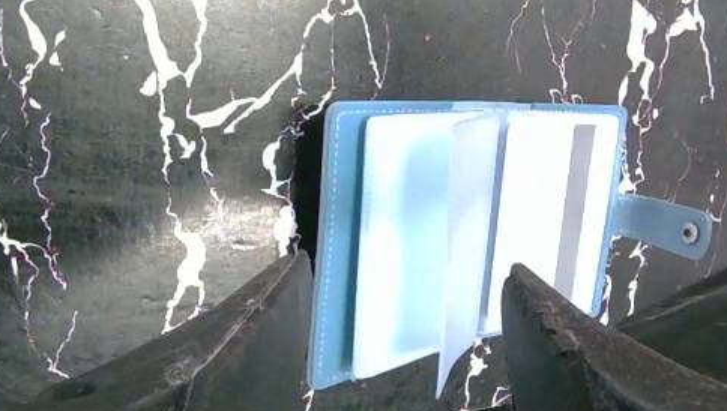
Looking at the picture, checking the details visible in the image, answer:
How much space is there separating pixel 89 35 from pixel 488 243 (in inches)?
6.39

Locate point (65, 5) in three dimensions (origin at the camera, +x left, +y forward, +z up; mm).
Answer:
(84, 188, 57)

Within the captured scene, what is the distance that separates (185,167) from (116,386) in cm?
14.1

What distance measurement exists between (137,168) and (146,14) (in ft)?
0.155

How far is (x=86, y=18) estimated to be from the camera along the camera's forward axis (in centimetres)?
19.1

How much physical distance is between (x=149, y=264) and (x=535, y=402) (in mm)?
148

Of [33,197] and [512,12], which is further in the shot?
[512,12]

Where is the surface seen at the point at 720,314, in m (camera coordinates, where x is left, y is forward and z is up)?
(-0.089, 0.155, -0.027)

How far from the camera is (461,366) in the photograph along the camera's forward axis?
0.289 m

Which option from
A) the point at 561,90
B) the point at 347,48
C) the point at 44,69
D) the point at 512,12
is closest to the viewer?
the point at 44,69

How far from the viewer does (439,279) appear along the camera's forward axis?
251 mm

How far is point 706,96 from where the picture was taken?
0.320 m

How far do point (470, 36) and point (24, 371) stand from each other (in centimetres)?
19.2

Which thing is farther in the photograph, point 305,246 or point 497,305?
point 497,305

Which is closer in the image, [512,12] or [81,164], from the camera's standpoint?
[81,164]

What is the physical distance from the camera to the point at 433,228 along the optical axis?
24.5 centimetres

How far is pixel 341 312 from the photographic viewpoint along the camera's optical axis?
233 mm

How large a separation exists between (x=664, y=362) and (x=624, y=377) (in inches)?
0.45

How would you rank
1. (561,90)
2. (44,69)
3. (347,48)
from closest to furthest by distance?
1. (44,69)
2. (347,48)
3. (561,90)

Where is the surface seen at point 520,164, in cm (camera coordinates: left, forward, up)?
(-6.5, 26.4, 1.7)

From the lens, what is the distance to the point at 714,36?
31.1 cm

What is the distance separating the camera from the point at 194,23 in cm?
20.4

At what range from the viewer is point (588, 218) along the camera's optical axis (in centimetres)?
28.9
